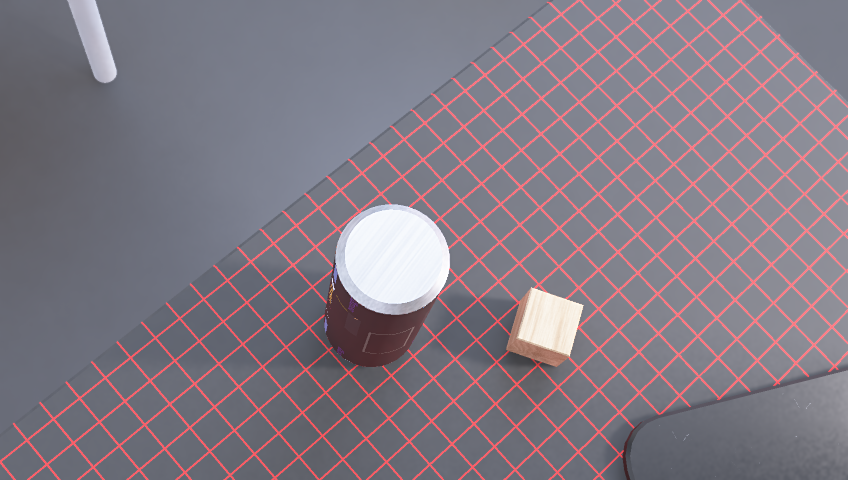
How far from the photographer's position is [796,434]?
2.090 ft

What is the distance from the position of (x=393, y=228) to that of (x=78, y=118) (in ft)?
3.16

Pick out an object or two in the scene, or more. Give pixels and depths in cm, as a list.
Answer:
- can (384, 283): 50.4 cm

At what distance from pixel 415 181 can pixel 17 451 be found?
10.54 inches

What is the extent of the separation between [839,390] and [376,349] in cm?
27.8

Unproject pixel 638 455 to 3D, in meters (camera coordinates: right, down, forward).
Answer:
(0.120, 0.121, 0.622)

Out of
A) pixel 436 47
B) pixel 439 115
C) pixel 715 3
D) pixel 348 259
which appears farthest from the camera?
pixel 436 47

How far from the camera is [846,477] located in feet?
2.08

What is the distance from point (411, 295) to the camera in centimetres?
50.4

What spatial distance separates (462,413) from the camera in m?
0.63

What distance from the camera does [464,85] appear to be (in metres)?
0.69

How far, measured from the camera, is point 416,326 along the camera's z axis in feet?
1.81

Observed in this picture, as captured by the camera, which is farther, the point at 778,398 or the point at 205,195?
the point at 205,195

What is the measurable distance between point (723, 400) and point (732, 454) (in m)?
0.03

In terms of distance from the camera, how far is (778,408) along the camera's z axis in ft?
2.10

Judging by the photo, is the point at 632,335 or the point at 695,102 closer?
the point at 632,335

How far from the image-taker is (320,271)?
640mm

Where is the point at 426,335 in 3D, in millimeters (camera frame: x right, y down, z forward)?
(1, 55, 637)
